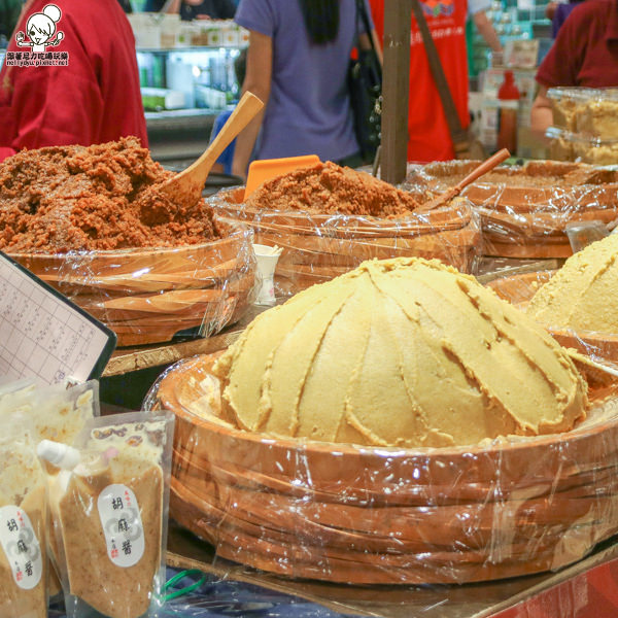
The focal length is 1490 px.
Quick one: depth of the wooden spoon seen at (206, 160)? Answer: 6.7 ft
